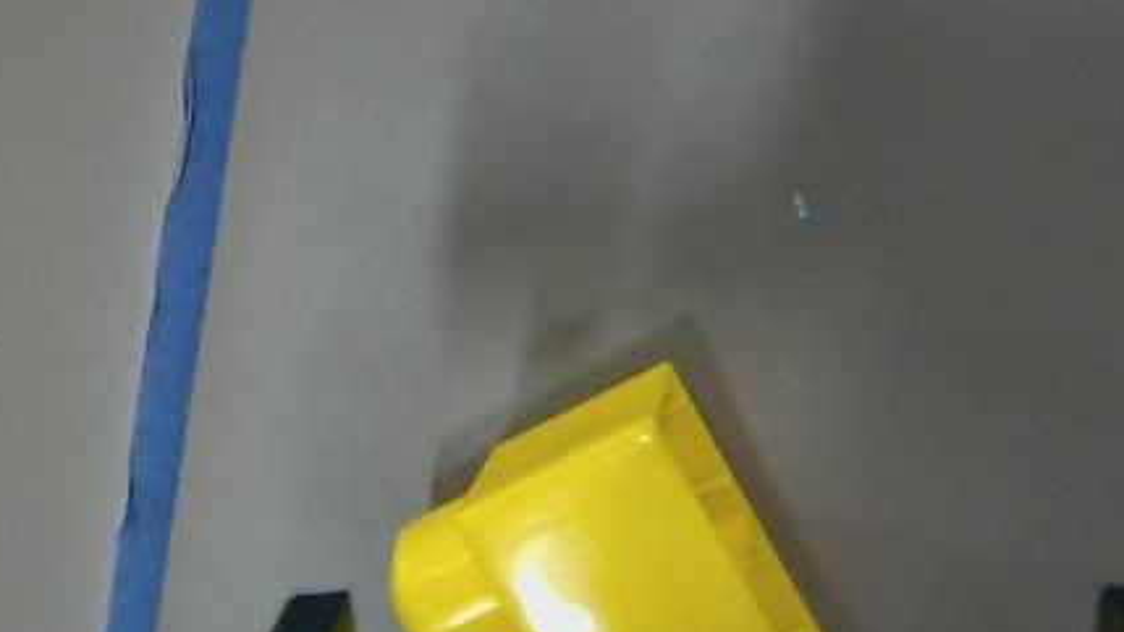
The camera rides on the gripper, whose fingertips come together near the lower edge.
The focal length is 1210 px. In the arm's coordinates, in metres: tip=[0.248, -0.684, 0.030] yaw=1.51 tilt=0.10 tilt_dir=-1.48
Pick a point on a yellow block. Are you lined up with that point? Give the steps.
Yellow block: pixel (617, 609)
Spot straight below the gripper: (734, 570)
Offset right in the picture ≈ -0.017 m
Offset up in the picture ≈ -0.006 m
Picture right, in the arm's axes = (cos(yaw), sin(yaw)) = (cos(1.51), sin(1.51)) = (0.061, 0.998)
Picture up, in the arm's axes = (-sin(yaw), cos(yaw)) = (-0.998, 0.061)
Move = offset right × picture right + offset up × picture up = -0.017 × (0.061, 0.998) + (-0.006) × (-0.998, 0.061) = (0.005, -0.017) m
Goal = tip + move = (0.248, -0.684) + (0.005, -0.017) = (0.253, -0.701) m
Distance to move = √(0.005² + (-0.017)²) = 0.018 m
Lined up (within 0.02 m)? 0.018 < 0.02, so yes
